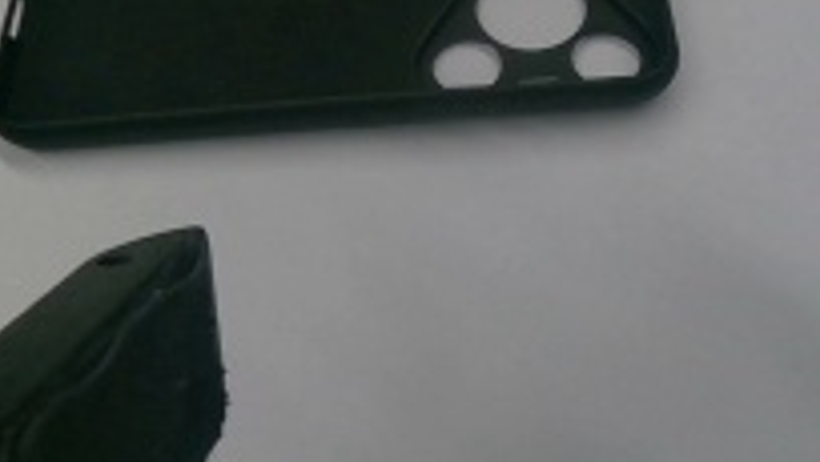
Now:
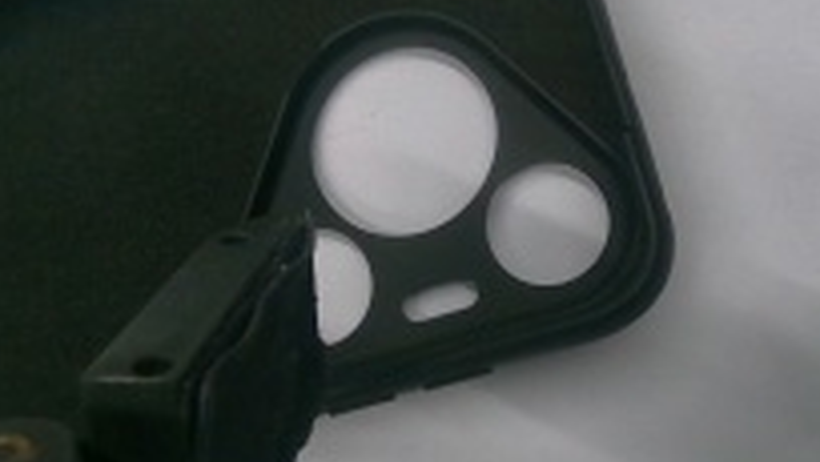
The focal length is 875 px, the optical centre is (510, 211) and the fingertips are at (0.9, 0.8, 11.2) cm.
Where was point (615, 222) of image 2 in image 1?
[644, 63]
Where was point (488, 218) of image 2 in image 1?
[572, 51]
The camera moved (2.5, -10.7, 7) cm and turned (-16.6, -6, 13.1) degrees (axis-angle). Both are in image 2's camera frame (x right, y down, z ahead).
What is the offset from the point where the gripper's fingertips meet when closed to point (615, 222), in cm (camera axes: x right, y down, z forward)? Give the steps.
Same point in image 1: (644, 63)
Lens distortion: small
With the camera's turn undone = (644, 63) rotated by (16.6, 6, -13.1) degrees = (685, -267)
Disparity in y = -267 - 222 = -489 px
Pixels from centre = -267 - 211 = -478 px
Depth = (focal length * move down - pixels from centre * move ahead) / disparity = (875 * (-10.7) - (-478) * 7) / (-489) = (-9362.5 - (-3346)) / (-489) = -6016.5 / (-489) = 12.3 cm
Right of the camera = (x - centre x) * depth / focal length = (615 - 510) * 12.3 / 875 = 1.5 cm
Down from the camera = (y - centre y) * depth / focal length = (222 - 211) * 12.3 / 875 = 0.2 cm
Offset = (right, down, depth) - fingertips = (1.5, 0.2, 12.3) - (0.9, 0.8, 11.2) = (0.6, -0.6, 1.1) cm
Is that point where the fingertips would close? maybe
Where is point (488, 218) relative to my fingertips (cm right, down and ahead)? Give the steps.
Same point in image 1: (572, 51)
Lens distortion: small
With the camera's turn undone = (572, 51) rotated by (16.6, 6, -13.1) degrees = (603, -259)
Disparity in y = -259 - 218 = -477 px
Pixels from centre = -259 - 211 = -470 px
Depth = (focal length * move down - pixels from centre * move ahead) / disparity = (875 * (-10.7) - (-470) * 7) / (-477) = (-9362.5 - (-3290)) / (-477) = -6072.5 / (-477) = 12.7 cm
Right of the camera = (x - centre x) * depth / focal length = (488 - 510) * 12.7 / 875 = -0.3 cm
Down from the camera = (y - centre y) * depth / focal length = (218 - 211) * 12.7 / 875 = 0.1 cm
Offset = (right, down, depth) - fingertips = (-0.3, 0.1, 12.7) - (0.9, 0.8, 11.2) = (-1.2, -0.7, 1.5) cm
Is that point where the fingertips would close? no
